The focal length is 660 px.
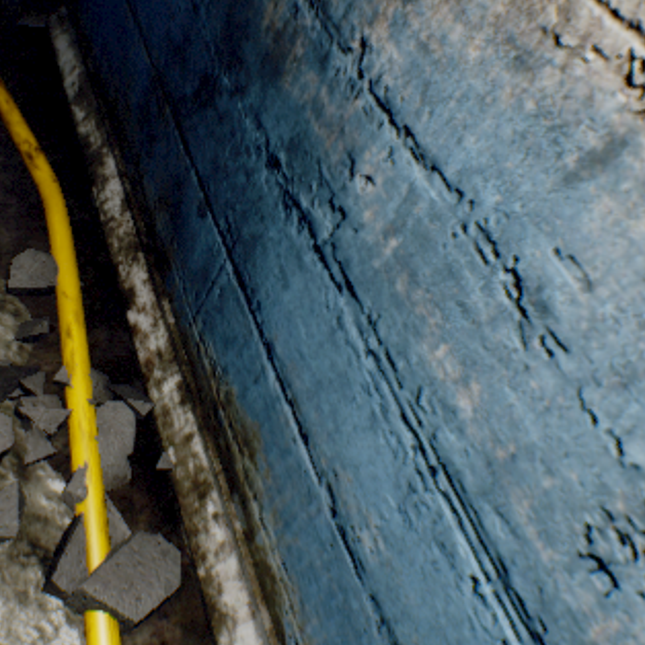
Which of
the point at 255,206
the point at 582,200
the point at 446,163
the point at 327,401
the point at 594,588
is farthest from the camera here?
the point at 255,206

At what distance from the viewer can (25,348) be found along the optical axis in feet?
6.28

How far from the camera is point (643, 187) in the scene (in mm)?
812

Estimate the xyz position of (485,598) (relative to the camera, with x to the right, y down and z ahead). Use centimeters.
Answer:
(22, 39, 112)

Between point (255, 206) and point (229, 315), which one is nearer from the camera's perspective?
point (255, 206)

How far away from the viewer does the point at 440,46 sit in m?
1.01

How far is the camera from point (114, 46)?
227cm

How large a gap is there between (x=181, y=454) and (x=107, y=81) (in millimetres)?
1450

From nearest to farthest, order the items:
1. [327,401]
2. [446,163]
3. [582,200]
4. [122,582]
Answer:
[582,200]
[446,163]
[327,401]
[122,582]

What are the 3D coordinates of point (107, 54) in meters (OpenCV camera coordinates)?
(-0.83, -1.04, 2.34)

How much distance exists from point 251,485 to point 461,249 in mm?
926

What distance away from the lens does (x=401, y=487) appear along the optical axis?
1.24 m

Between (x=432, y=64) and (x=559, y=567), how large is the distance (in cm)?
73

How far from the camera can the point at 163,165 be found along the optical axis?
1978 millimetres

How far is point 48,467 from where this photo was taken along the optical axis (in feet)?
5.86

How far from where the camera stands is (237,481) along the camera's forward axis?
1.78 meters

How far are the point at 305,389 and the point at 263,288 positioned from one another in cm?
25

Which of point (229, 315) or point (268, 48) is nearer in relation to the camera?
point (268, 48)

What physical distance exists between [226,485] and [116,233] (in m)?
0.96

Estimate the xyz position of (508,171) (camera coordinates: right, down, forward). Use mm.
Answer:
(250, -216, 952)

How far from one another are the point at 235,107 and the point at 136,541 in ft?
3.80

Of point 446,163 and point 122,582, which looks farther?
point 122,582

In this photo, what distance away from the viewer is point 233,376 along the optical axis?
1.73 meters
